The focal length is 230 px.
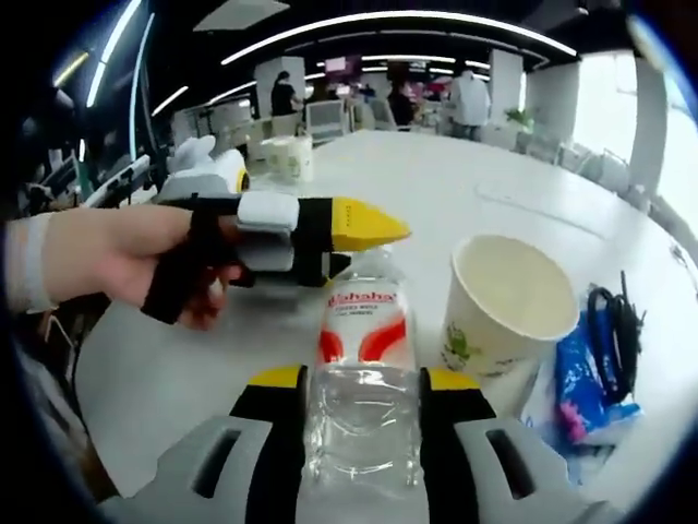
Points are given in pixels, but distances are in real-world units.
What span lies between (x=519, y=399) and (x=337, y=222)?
0.544 feet

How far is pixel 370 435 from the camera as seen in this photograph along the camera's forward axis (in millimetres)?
68

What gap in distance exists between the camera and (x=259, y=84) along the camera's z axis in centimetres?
314.8

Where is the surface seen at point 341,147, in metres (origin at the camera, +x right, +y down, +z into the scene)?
(-0.052, -0.346, 0.613)

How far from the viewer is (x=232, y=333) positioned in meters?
0.167

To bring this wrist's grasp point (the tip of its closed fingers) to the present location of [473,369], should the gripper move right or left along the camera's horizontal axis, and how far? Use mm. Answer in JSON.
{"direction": "right", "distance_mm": 49}

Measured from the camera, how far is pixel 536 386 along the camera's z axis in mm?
103

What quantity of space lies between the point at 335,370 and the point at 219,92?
17.585 ft

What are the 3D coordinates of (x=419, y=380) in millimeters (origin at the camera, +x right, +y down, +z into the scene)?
(26, 49, 89)

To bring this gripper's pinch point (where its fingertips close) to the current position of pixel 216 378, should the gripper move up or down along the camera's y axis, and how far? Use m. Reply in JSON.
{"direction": "down", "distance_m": 0.029}

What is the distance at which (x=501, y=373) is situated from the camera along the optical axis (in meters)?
0.096

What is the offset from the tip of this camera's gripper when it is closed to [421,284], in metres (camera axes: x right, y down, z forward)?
(0.044, -0.039, 0.074)

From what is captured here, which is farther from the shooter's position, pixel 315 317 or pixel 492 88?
pixel 492 88

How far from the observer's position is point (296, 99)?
239.8cm

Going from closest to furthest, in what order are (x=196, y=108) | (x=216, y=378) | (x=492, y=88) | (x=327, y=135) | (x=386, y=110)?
(x=216, y=378)
(x=386, y=110)
(x=327, y=135)
(x=196, y=108)
(x=492, y=88)

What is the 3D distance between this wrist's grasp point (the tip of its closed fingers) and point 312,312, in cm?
7.6

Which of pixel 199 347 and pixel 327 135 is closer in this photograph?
pixel 199 347

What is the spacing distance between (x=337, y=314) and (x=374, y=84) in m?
3.469

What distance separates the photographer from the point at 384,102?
6.648ft

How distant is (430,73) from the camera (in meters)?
2.149

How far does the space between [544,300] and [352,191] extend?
0.316 meters

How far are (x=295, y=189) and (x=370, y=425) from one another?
385mm

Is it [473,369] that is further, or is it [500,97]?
[500,97]

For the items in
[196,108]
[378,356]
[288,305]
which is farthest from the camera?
[196,108]

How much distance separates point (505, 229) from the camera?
265 millimetres

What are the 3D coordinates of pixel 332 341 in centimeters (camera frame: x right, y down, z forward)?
(-1.2, 3.2, 9.5)

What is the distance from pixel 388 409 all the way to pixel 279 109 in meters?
3.496
